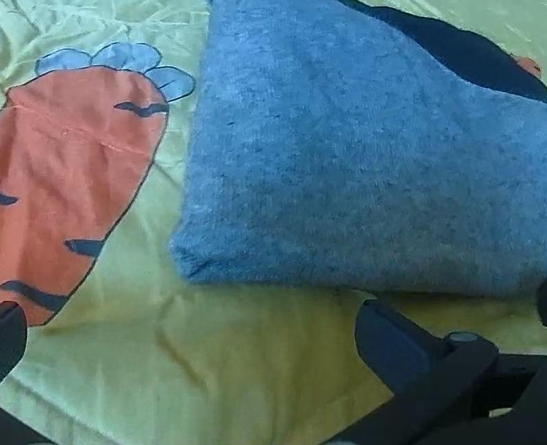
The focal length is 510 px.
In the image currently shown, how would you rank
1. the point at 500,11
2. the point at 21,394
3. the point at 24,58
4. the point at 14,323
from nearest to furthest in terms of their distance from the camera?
1. the point at 14,323
2. the point at 21,394
3. the point at 24,58
4. the point at 500,11

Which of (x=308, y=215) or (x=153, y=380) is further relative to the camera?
(x=308, y=215)

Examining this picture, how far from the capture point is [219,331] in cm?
17.4

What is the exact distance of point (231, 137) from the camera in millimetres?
199

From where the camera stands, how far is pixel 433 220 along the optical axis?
0.206 metres

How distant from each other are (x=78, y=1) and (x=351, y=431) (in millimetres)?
383

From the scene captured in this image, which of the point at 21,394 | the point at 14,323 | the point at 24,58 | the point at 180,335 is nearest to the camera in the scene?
the point at 14,323

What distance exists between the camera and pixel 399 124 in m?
0.236

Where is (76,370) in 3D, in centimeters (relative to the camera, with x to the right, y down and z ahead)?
(-6.2, 4.9, 15.3)

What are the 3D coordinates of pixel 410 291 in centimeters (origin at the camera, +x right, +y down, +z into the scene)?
(5.5, 2.8, 19.7)

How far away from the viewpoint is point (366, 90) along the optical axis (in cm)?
24.1

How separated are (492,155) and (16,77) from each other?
0.266 m

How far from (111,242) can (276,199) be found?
6.7 cm

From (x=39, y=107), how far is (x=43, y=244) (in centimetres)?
9.6

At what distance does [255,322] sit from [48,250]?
83mm

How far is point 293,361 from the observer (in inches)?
6.73

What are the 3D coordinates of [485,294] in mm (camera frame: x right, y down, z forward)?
(86, 29, 193)

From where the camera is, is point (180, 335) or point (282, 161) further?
point (282, 161)

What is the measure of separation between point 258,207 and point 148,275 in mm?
48

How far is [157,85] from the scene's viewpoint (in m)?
0.277

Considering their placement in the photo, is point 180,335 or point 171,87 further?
point 171,87

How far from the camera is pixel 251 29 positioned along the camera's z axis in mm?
237

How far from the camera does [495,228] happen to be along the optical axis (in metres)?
0.209
